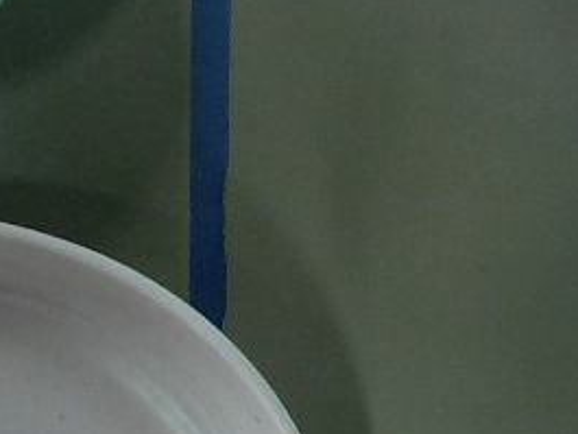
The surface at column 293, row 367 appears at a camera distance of 0.274 meters.
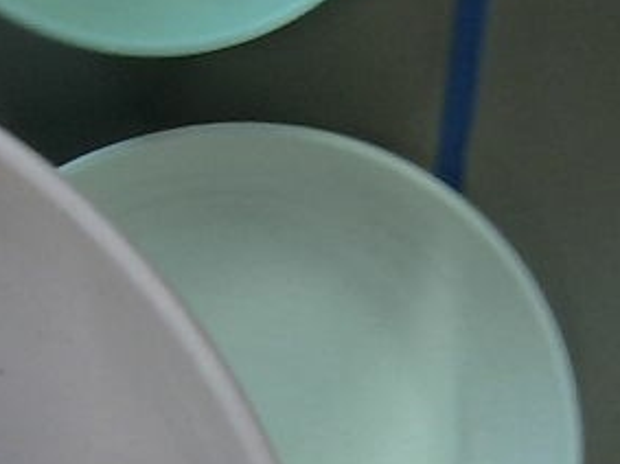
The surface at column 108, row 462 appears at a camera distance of 0.175 meters.
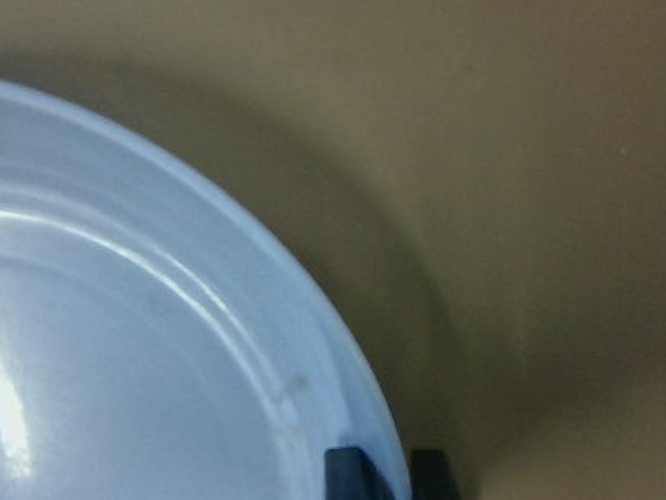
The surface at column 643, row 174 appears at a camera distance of 0.147 meters.
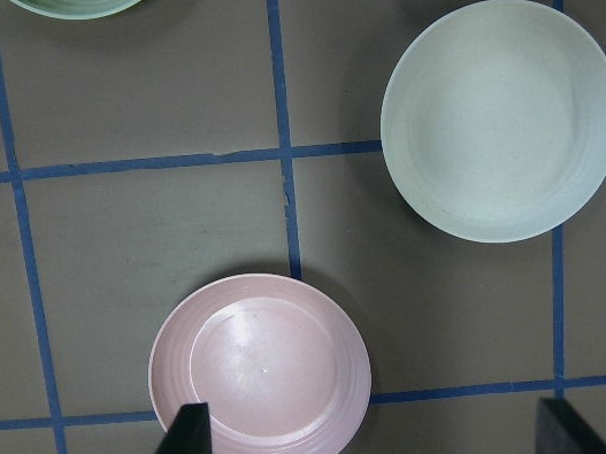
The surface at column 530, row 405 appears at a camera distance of 0.510 meters.
